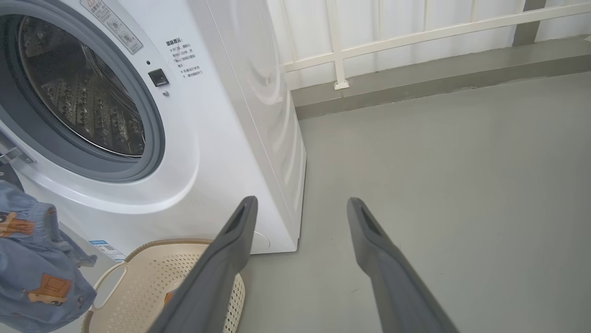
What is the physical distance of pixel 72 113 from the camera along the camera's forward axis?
461 mm

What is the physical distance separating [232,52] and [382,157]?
0.562m

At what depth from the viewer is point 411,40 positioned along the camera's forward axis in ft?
3.106

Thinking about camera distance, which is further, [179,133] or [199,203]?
[199,203]

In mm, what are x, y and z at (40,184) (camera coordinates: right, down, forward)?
(-525, 38, 448)

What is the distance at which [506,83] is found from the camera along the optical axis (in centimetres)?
88.2

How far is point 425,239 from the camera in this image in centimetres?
48.1

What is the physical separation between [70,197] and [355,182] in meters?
0.681

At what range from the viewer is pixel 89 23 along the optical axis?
10.67 inches

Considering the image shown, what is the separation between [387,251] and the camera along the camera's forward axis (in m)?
0.076

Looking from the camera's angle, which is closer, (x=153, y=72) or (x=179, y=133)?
(x=153, y=72)

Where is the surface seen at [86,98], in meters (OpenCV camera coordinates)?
(-0.458, -0.148, 0.484)

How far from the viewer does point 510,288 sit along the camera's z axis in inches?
14.58

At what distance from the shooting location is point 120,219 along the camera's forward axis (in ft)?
1.637

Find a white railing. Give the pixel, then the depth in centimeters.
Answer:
(416, 39), 94.1 centimeters

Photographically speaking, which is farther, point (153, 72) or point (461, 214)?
point (461, 214)

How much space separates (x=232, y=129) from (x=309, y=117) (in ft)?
2.562

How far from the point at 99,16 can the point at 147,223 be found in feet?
1.294
